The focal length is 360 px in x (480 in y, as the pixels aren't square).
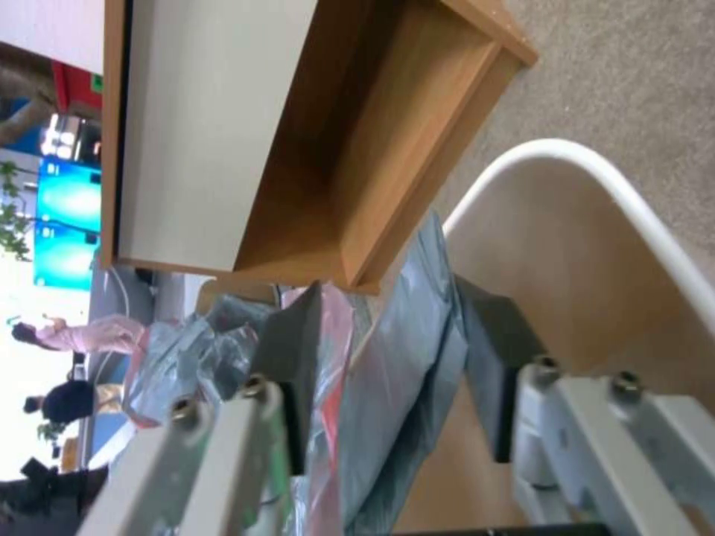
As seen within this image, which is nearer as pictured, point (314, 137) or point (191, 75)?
point (191, 75)

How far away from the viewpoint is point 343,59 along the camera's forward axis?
0.721 metres

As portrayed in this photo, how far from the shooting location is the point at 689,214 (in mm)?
328

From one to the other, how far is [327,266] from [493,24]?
0.379m

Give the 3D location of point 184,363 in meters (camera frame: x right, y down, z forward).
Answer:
(-0.440, 0.178, 0.921)

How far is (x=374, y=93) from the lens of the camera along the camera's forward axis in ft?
2.128

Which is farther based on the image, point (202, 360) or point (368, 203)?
point (202, 360)

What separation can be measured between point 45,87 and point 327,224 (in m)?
0.897

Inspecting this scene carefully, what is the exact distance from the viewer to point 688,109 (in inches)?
13.24

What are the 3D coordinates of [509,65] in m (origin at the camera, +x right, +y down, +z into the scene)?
(0.201, -0.204, 0.479)

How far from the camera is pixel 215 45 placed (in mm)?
345

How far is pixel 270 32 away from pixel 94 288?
576.9cm

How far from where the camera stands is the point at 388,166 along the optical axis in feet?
1.963

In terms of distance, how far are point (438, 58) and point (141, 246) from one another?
1.461ft

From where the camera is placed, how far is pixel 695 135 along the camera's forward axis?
0.330 meters

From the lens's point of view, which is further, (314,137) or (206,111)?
(314,137)

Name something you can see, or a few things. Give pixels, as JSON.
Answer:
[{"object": "bag", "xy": [402, 357]}]

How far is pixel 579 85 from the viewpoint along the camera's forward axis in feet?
1.383
